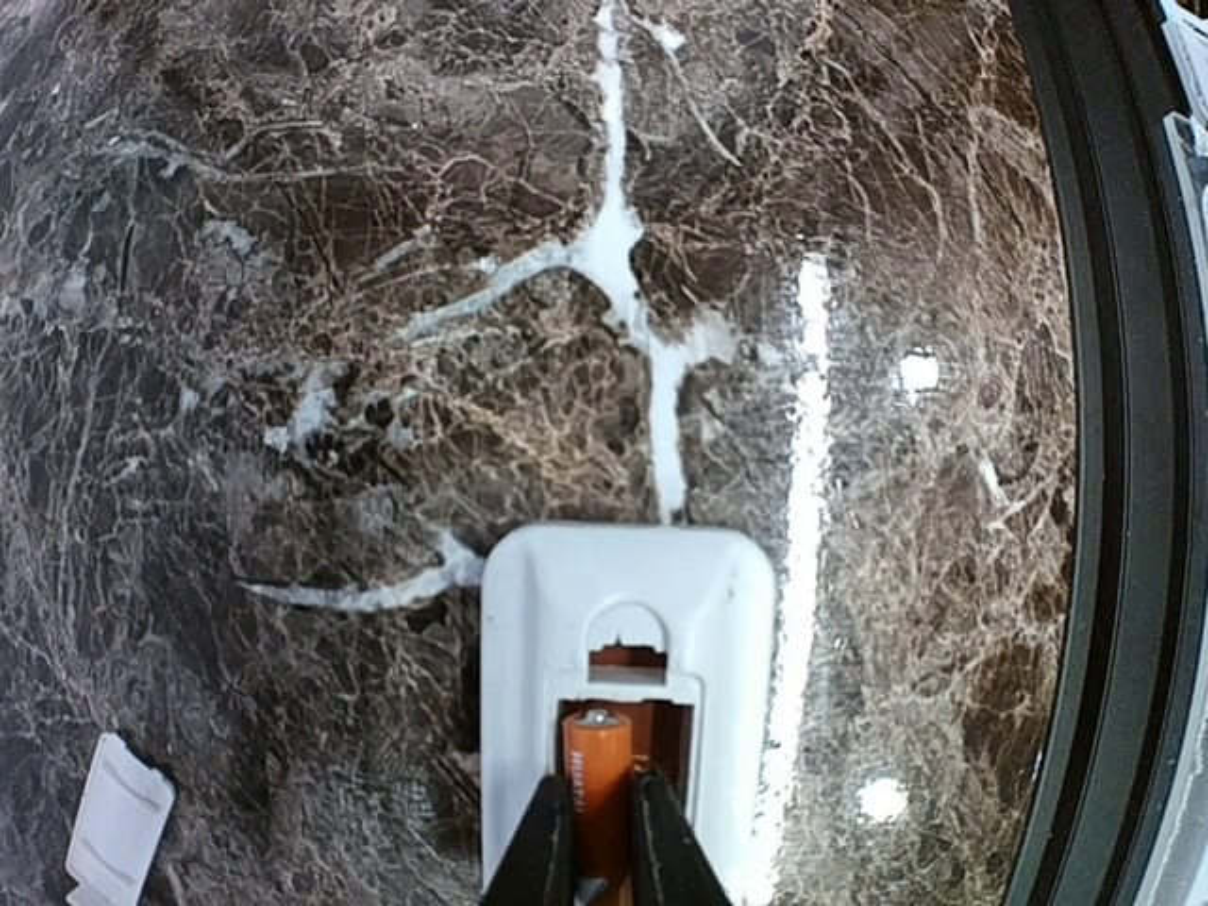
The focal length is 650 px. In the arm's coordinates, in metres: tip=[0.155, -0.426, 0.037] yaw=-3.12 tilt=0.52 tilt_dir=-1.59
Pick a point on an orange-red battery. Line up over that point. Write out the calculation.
Orange-red battery: pixel (597, 735)
Going straight down, the gripper lands at: (603, 798)
Offset right in the picture: about -0.001 m
Offset up in the picture: about 0.013 m
Picture right, in the arm's axes = (cos(yaw), sin(yaw)) = (cos(-3.12), sin(-3.12)) = (-1.000, -0.022)
Picture up, in the arm's axes = (-sin(yaw), cos(yaw)) = (0.022, -1.000)
Move = offset right * picture right + offset up * picture up = -0.001 * (-1.000, -0.022) + 0.013 * (0.022, -1.000) = (0.001, -0.013) m
Target = tip + move = (0.155, -0.426) + (0.001, -0.013) = (0.156, -0.439) m
Distance to move = sqrt(0.001^2 + (-0.013)^2) = 0.013 m
Lined up already (within 0.02 m)? 0.013 < 0.02, so yes
